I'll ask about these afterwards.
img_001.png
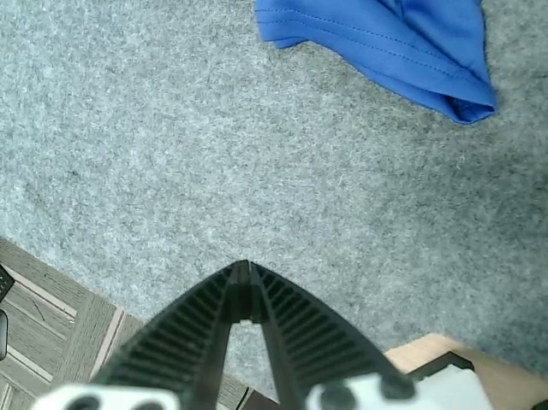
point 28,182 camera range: 31 centimeters
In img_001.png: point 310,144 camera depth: 24 centimeters
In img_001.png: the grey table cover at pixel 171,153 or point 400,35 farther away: The grey table cover at pixel 171,153
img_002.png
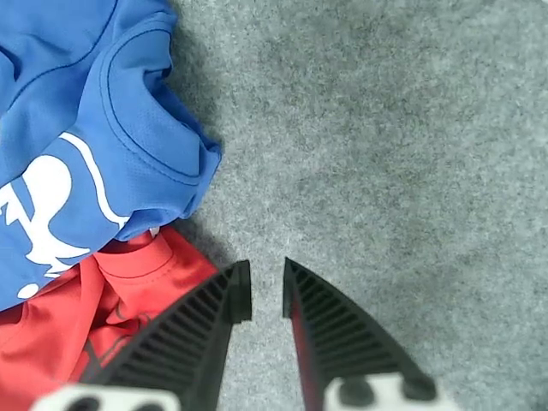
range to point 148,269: 21 centimeters
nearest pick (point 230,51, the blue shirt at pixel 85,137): The blue shirt at pixel 85,137
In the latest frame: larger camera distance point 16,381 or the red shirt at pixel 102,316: The red shirt at pixel 102,316
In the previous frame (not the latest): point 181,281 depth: 27 centimeters
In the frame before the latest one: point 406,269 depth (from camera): 23 centimeters
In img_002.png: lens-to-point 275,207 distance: 24 centimeters
